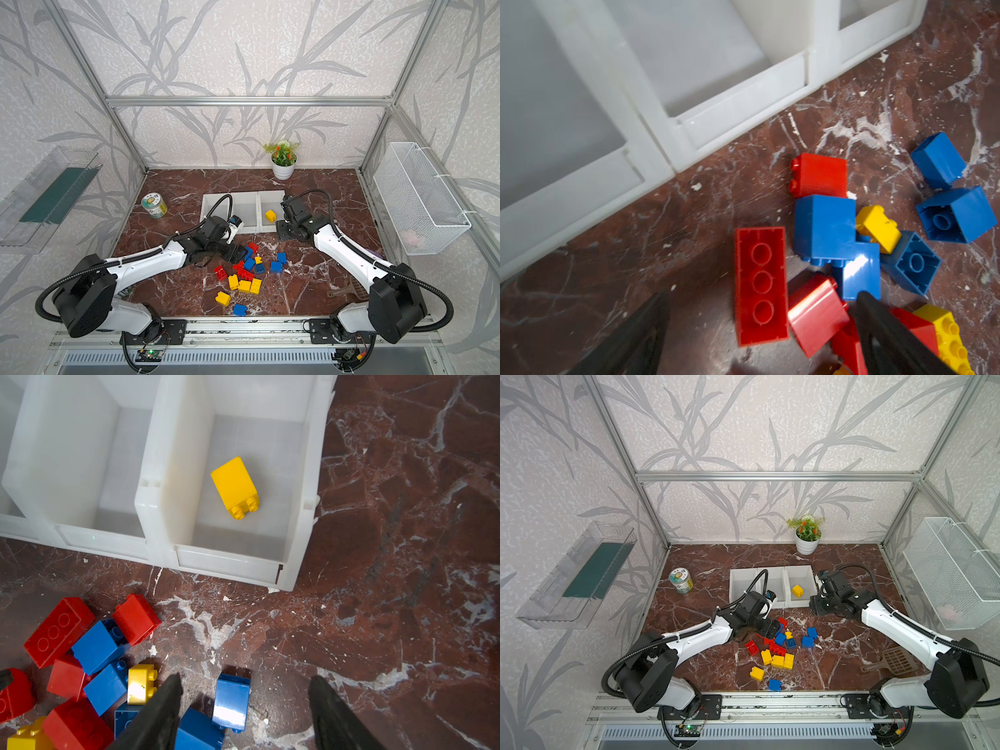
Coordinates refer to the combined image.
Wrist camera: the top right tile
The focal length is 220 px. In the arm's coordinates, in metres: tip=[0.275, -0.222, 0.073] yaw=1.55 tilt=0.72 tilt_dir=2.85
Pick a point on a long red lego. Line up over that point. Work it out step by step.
Long red lego: at (761, 286)
Going straight down, the gripper lands at: (743, 282)
Offset right in the picture: about 0.011 m
Offset up in the picture: about -0.003 m
Picture right, in the arm's axes = (cos(yaw), sin(yaw)) = (cos(1.55), sin(1.55)) = (0.021, 1.000)
Picture up, in the arm's axes = (-sin(yaw), cos(yaw)) = (-1.000, 0.021)
Move = offset right * picture right + offset up * picture up = 0.011 * (0.021, 1.000) + (-0.003) * (-1.000, 0.021) = (0.003, 0.011) m
New position = tip + move = (0.275, -0.222) + (0.003, 0.011) = (0.278, -0.211) m
Distance to move = sqrt(0.003^2 + 0.011^2) = 0.011 m
Lined up to begin with (within 0.02 m)? 0.011 < 0.02, so yes
